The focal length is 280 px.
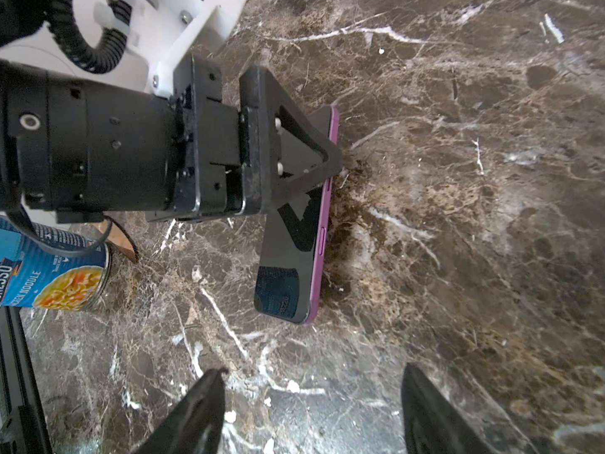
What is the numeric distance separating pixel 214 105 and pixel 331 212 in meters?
0.121

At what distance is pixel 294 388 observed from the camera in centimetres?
19.4

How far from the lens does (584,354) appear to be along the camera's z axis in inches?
5.07

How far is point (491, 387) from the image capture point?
0.142m

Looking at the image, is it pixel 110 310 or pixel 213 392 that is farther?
pixel 110 310

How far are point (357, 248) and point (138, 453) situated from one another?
16.0cm

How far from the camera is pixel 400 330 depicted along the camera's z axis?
0.563ft

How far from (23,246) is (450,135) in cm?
39.9

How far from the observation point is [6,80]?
0.339ft

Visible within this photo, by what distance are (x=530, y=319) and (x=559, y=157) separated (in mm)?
89

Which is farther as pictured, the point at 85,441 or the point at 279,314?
the point at 85,441

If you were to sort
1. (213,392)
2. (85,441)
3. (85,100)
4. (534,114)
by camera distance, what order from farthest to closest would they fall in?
(85,441), (534,114), (85,100), (213,392)

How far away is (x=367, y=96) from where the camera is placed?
0.236 m

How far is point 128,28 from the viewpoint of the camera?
0.140 metres

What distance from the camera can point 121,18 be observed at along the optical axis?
5.38 inches

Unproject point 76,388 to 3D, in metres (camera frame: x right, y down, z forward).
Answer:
(-0.244, 0.164, 0.316)

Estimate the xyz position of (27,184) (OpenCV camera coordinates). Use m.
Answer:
(-0.102, -0.015, 0.108)

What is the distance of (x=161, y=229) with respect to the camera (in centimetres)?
32.5

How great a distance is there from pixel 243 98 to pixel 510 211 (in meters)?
0.162

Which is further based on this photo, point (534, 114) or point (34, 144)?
point (534, 114)

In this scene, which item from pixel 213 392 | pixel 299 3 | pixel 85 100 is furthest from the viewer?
pixel 299 3

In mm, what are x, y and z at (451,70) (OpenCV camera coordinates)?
(113, -111, 205)

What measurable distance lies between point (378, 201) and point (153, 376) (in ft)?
0.812
